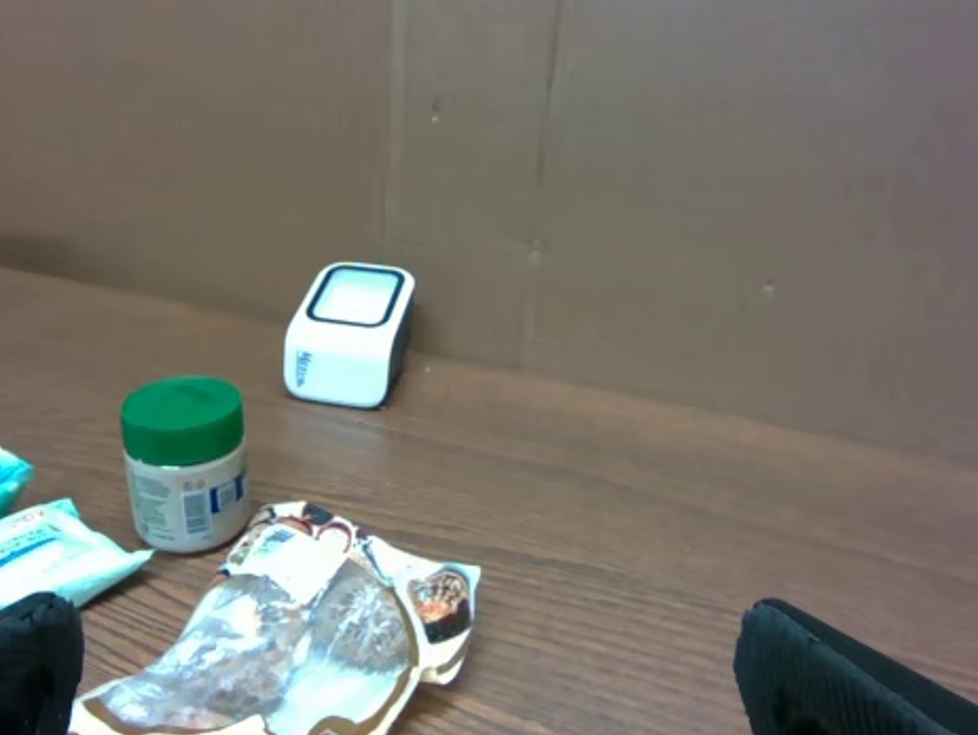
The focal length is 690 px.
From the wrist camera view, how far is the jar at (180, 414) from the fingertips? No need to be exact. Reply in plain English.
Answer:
Right now, the jar at (180, 414) is 30 centimeters from the gripper tips.
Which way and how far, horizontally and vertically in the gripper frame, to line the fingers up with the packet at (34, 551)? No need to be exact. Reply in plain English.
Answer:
The alignment correction needed for the packet at (34, 551) in the gripper's own frame is 19 centimeters to the left and 15 centimeters down.
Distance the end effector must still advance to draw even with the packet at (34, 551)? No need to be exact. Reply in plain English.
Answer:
In the gripper's forward direction, the gap from the tips to the packet at (34, 551) measures 20 centimeters.
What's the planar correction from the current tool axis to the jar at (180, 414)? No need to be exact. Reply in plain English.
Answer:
To center the jar at (180, 414) on the tool axis, the gripper moves 13 centimeters to the left and 10 centimeters down.
